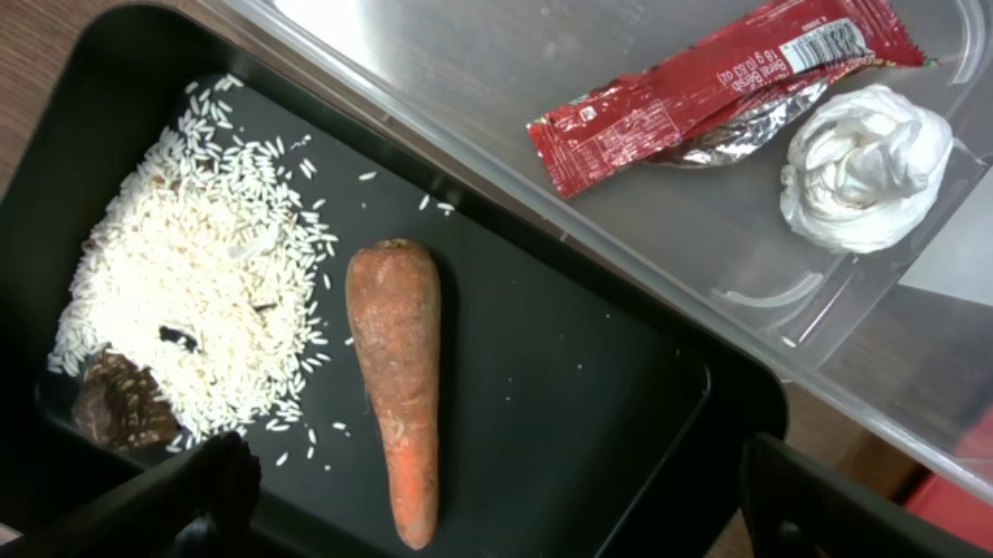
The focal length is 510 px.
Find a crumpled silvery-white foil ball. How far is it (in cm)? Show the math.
Location: (866, 168)
Endpoints: (794, 134), (930, 208)
Span in the image = √((930 − 794)² + (208 − 134)²) = 155 px
Physical span ≈ 4.9 cm
Distance from the camera = focal length × physical span ÷ span in the image = 510 × 4.9 ÷ 155 = 16.1 cm
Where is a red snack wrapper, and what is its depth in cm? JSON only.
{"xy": [698, 86], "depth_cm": 17.5}
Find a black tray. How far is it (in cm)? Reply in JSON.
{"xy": [590, 403], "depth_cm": 21.5}
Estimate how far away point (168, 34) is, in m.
0.167
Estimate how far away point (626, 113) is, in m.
0.180
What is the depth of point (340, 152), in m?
0.199
